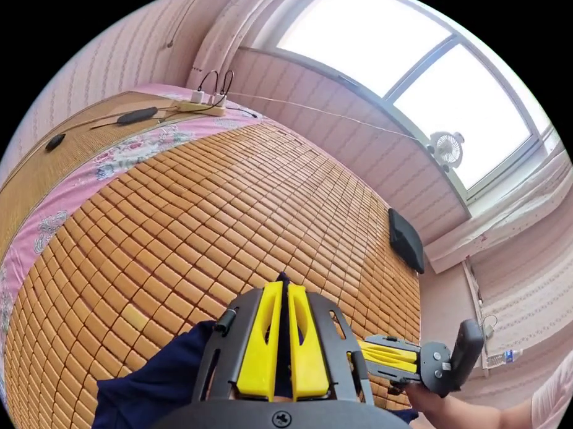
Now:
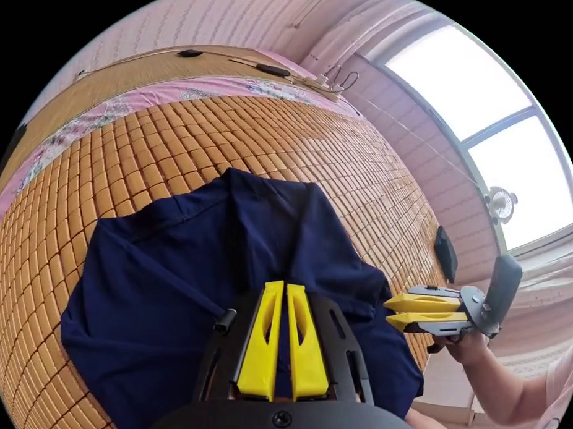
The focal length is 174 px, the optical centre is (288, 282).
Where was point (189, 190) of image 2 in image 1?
[91, 415]
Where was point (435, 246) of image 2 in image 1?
[390, 243]
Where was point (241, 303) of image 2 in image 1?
on the gripper
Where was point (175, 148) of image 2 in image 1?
[54, 363]
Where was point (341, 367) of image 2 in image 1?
on the gripper
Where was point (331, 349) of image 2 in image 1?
on the gripper
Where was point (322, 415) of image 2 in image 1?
on the gripper
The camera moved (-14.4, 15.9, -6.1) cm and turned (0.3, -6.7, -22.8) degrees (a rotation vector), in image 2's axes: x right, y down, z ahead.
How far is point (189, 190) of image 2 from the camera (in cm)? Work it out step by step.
In image 1: (91, 415)
Lens distortion: too large to triangulate
Depth ~ 16.2 cm
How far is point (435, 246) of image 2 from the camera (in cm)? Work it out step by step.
In image 1: (390, 243)
Lens distortion: too large to triangulate
Depth ~ 49.6 cm
